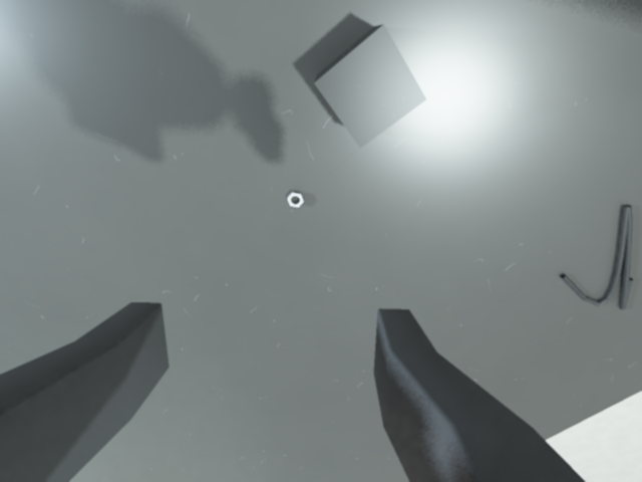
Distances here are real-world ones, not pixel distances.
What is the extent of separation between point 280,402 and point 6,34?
358mm

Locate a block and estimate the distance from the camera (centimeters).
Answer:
[370, 85], 17.3 centimeters

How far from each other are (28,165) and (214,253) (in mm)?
136

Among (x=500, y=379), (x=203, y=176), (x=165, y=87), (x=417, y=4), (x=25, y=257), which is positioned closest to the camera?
(x=417, y=4)

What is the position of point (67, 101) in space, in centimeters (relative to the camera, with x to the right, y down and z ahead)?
(-15.8, -8.7, 21.8)

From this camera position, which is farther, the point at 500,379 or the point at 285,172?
the point at 500,379

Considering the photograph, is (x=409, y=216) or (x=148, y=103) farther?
(x=409, y=216)

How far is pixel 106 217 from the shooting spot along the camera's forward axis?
25.8 centimetres

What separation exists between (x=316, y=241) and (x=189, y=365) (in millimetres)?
187

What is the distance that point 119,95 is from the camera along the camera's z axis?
0.215 metres

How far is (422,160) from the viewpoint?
232 millimetres

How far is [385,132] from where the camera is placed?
0.223m

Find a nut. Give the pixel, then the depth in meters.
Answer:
[295, 203], 0.247 meters

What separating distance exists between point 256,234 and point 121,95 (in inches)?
4.80

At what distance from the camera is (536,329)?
0.307 m

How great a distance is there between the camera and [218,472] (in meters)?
0.439

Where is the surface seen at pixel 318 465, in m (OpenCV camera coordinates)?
(-0.003, 0.273, 0.426)

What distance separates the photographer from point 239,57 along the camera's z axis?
204 millimetres

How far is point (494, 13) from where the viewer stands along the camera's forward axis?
0.190 meters
